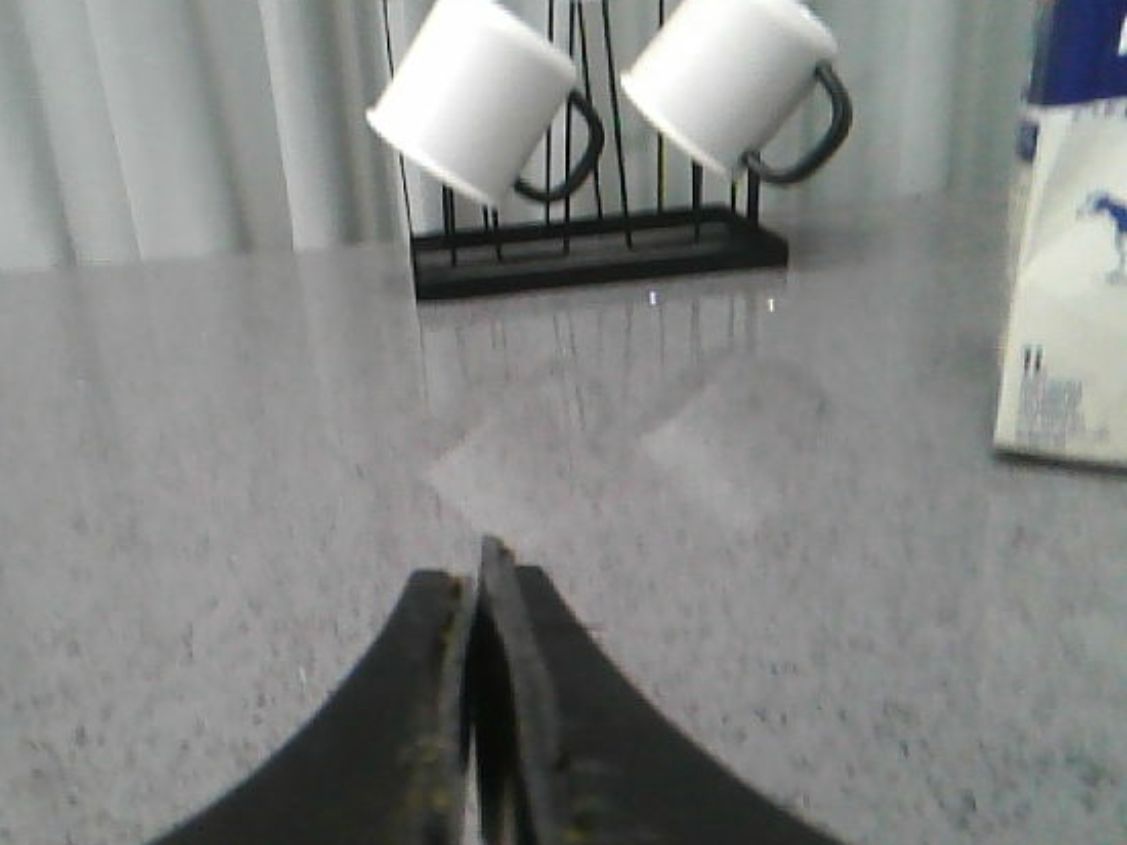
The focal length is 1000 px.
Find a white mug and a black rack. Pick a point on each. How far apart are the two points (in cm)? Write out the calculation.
White mug: at (742, 48), depth ~ 51.9 cm
Black rack: at (664, 240), depth ~ 66.0 cm
Difference in the image plane ~ 7.7 cm
Depth difference = 66.0 - 51.9 = 14.1 cm
Total distance = sqrt(difference in the image plane**2 + depth difference**2) = sqrt(7.7**2 + 14.1**2) = 16.1 cm
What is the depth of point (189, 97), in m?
0.729
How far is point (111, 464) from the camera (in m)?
0.418
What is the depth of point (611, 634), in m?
0.274
